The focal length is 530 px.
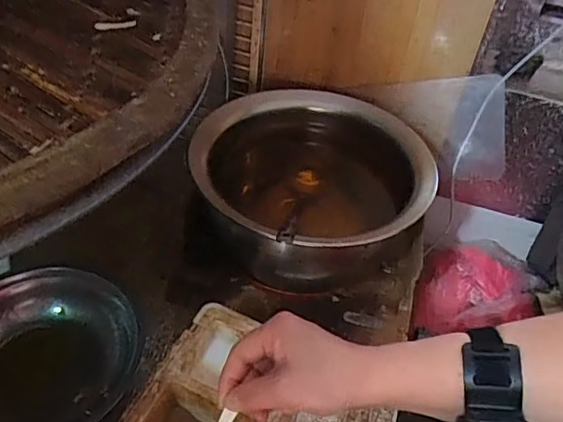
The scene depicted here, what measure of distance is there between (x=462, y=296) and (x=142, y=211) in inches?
17.02

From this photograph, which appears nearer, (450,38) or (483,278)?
(483,278)

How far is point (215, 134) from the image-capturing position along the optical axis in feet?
1.953

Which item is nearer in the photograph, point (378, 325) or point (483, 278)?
point (378, 325)

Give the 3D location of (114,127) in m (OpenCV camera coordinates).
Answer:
(-0.079, -0.040, 0.250)

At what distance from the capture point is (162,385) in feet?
1.478

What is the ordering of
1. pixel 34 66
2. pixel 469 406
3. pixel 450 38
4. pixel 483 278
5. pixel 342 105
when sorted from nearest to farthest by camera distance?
1. pixel 34 66
2. pixel 469 406
3. pixel 342 105
4. pixel 483 278
5. pixel 450 38

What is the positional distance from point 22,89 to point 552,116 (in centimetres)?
59.4

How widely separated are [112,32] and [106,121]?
0.093m

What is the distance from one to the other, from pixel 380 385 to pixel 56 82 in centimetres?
27.5

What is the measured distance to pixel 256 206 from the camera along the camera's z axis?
62.4 centimetres

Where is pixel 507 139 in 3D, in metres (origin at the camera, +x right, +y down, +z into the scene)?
(0.289, -0.092, 0.672)

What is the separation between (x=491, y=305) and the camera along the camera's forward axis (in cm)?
69.0

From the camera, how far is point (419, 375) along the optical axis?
1.169ft

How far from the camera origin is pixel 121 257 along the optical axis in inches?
24.85

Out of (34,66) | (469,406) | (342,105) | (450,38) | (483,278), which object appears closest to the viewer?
(34,66)

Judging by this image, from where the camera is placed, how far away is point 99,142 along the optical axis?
0.797ft

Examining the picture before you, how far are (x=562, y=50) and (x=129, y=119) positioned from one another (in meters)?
0.591

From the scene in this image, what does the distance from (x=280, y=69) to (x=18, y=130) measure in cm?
49.8

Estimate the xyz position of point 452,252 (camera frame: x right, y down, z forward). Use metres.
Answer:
(0.243, 0.058, 0.748)

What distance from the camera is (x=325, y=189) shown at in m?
0.645

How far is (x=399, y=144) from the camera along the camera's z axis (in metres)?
0.628

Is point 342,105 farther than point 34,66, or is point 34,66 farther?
point 342,105
